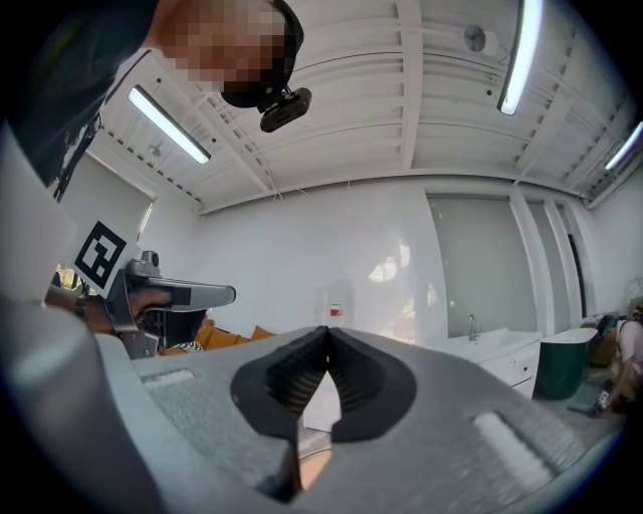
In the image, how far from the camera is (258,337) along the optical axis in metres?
1.49

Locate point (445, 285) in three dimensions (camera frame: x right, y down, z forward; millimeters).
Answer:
(1313, 368, 1388)

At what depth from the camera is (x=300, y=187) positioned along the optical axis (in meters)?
2.05

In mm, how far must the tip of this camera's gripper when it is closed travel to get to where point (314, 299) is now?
1561

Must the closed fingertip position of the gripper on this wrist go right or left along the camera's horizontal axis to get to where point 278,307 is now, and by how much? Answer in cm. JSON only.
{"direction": "left", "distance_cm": 54.1}

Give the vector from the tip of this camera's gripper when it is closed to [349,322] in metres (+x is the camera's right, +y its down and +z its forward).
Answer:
(0.243, 0.657, 1.323)

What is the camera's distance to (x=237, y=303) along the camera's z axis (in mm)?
1835

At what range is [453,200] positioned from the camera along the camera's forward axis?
1673 mm

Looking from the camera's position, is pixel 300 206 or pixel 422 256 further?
pixel 300 206

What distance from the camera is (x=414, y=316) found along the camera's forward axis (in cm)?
128.2

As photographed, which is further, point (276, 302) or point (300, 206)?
point (300, 206)

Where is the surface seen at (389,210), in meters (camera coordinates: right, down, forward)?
(0.765, -0.504, 1.710)

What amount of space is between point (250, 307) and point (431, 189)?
2.85m

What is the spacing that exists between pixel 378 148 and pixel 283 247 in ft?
5.64

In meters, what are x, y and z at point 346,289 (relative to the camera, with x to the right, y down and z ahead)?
(0.214, 0.393, 1.548)

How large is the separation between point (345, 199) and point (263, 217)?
125.7cm

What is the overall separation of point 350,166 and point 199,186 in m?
2.65

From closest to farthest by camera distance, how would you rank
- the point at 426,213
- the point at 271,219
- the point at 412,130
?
the point at 412,130, the point at 426,213, the point at 271,219

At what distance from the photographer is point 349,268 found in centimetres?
161.5

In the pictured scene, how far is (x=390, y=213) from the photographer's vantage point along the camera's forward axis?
1.70m

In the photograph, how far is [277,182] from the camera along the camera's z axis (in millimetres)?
2159

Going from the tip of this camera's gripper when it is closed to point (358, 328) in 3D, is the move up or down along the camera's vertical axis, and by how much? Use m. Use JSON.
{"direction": "down", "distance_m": 0.708}

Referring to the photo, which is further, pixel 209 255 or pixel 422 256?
pixel 209 255

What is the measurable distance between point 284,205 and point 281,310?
148.4cm

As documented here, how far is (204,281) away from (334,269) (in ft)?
7.36

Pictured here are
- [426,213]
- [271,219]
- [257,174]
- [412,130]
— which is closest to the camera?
[412,130]

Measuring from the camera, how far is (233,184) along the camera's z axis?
217.7 cm
